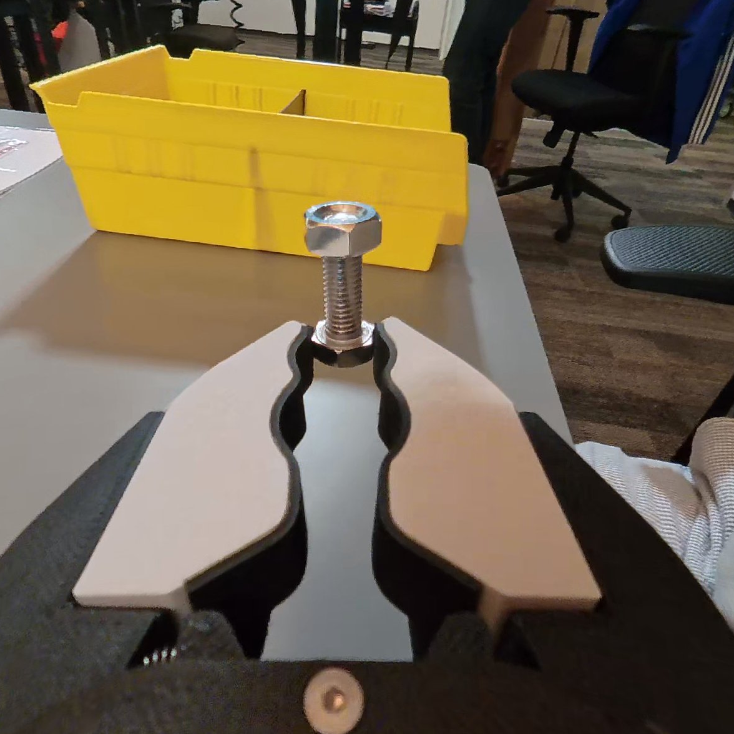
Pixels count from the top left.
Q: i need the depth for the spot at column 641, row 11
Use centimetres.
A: 206.6 centimetres
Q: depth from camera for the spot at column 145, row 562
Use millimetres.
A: 66 millimetres
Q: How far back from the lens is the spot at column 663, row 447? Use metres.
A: 1.320 metres
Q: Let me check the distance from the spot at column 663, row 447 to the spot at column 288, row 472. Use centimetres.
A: 146.4 centimetres
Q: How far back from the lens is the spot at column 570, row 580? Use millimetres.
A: 67 millimetres
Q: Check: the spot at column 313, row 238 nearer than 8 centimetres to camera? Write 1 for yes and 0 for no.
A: 0
